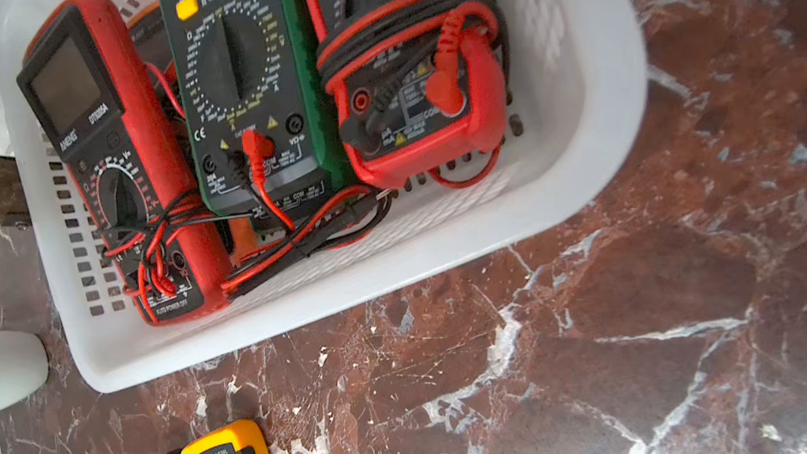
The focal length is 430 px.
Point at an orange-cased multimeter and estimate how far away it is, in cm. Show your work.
Pixel: (406, 19)
Opposite edges: (322, 41), (494, 1)
Size in the image = √((494 - 322)² + (41 - 1)²) = 177 px
Physical size ≈ 7.5 cm
Distance from the camera = focal length · physical size / size in the image = 430 · 7.5 / 177 = 18.2 cm
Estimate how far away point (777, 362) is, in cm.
18.3
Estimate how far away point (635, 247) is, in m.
0.206
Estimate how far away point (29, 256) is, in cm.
56.7
